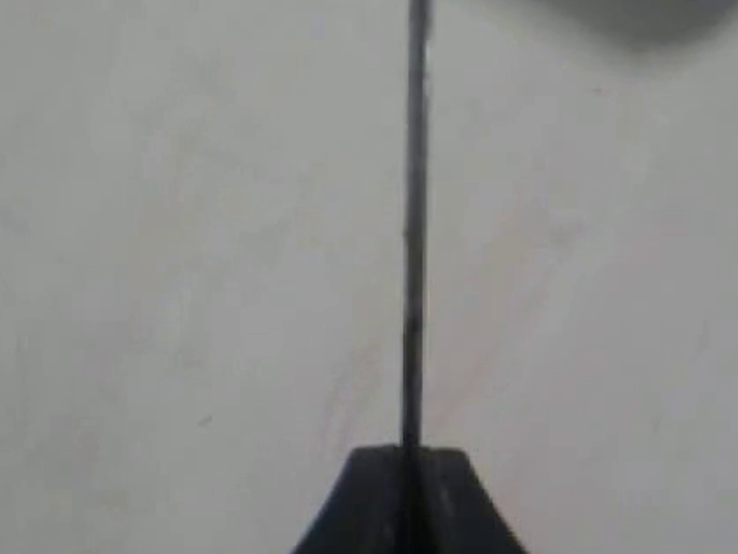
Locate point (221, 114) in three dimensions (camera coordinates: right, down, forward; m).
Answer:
(-0.033, -0.036, 0.196)

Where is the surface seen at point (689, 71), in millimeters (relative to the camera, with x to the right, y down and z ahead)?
(78, -50, 207)

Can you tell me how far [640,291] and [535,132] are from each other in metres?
0.051

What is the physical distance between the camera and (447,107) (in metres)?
0.202

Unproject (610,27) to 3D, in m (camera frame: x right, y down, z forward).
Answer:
(0.057, -0.059, 0.202)

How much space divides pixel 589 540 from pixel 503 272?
0.268 feet

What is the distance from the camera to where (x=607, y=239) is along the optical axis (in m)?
0.215

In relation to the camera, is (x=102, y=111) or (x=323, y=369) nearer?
(x=102, y=111)

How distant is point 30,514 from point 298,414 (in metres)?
0.068

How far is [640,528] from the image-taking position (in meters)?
0.237

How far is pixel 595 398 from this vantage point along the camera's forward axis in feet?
0.740

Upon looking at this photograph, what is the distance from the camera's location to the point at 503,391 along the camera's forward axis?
22.2 centimetres

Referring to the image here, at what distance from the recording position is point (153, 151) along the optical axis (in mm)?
196

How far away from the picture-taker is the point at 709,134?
0.212 meters

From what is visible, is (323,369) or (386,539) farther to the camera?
(323,369)

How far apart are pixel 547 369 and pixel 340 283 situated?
0.193 feet

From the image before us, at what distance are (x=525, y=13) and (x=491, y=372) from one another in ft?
0.289

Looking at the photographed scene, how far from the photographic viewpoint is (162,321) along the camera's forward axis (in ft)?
0.675

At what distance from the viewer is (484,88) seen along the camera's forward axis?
0.202 m

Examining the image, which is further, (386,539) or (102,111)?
(102,111)

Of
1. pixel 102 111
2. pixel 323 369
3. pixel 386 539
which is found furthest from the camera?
pixel 323 369

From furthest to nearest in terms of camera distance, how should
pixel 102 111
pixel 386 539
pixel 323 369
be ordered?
pixel 323 369, pixel 102 111, pixel 386 539

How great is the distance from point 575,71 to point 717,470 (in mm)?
117
